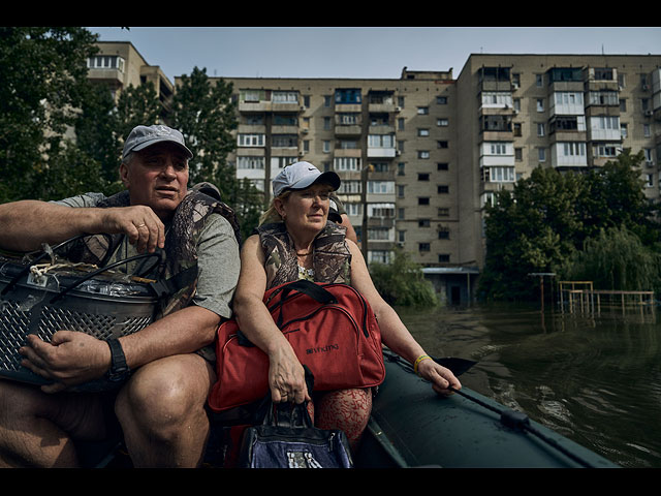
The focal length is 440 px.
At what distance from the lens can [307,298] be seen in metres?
2.12

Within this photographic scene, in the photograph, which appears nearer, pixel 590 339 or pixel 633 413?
pixel 633 413

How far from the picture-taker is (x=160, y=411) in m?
1.63

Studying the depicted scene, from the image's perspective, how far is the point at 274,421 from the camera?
5.79 feet

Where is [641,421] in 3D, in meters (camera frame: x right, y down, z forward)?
(3.80, 2.11, 5.42)

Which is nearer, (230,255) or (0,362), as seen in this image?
(0,362)

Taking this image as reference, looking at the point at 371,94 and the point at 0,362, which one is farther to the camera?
the point at 371,94

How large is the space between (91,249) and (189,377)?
827mm

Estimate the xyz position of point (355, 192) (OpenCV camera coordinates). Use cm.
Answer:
(258, -563, 4519)

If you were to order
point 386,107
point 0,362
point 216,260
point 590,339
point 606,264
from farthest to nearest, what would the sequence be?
1. point 386,107
2. point 606,264
3. point 590,339
4. point 216,260
5. point 0,362

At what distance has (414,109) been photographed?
48688 millimetres

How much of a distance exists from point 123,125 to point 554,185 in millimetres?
33696

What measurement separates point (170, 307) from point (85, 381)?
0.42m

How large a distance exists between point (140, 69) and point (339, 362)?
48690 mm

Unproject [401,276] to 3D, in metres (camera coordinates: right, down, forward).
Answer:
(5.28, 2.12, 33.09)

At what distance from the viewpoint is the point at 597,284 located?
28.3 metres

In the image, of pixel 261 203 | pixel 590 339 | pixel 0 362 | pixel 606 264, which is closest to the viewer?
pixel 0 362

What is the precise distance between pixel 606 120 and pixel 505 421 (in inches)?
2021

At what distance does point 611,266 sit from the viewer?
27.7 meters

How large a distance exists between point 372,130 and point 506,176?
14.1 meters

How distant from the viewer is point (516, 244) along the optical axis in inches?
1495

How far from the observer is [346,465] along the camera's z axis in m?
1.62

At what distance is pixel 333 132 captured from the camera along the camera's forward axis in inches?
1909
